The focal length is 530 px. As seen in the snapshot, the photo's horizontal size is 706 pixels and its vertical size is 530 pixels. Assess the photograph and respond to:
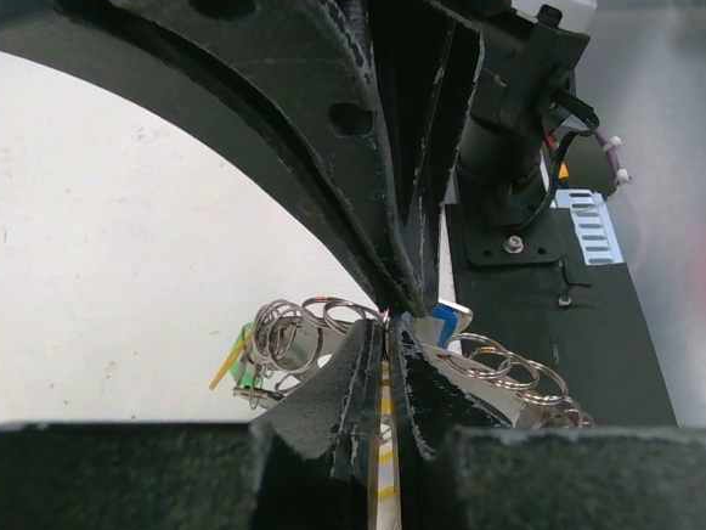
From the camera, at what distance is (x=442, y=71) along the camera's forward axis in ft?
0.388

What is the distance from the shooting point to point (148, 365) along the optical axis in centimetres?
35.7

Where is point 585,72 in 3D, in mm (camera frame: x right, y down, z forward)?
(222, -184, 487)

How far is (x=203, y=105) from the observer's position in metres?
0.093

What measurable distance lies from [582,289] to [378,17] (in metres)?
0.309

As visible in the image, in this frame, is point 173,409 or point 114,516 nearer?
point 114,516

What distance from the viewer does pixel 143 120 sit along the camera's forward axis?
47.2cm

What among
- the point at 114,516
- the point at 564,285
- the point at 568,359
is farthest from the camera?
the point at 564,285

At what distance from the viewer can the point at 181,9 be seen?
68mm

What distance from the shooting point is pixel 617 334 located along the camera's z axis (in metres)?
0.346

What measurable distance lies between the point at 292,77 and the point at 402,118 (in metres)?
0.044

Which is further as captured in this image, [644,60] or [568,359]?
[644,60]

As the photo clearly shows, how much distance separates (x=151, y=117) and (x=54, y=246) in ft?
0.460

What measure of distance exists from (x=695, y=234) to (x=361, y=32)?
40.2 cm

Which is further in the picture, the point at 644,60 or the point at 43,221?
the point at 644,60

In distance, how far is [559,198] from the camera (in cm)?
40.7

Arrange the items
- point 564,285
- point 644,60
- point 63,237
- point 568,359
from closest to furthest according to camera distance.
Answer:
point 568,359, point 564,285, point 63,237, point 644,60

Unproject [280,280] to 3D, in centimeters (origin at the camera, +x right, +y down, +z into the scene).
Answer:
(-5.1, 1.1, 38.4)

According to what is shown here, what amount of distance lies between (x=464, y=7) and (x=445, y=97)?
0.075 ft

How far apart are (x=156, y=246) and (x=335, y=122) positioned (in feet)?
1.123

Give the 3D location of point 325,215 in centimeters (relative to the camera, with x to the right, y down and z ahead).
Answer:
(-0.6, -1.1, 12.0)

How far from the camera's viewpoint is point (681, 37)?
0.506 m

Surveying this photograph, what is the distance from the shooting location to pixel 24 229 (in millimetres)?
419
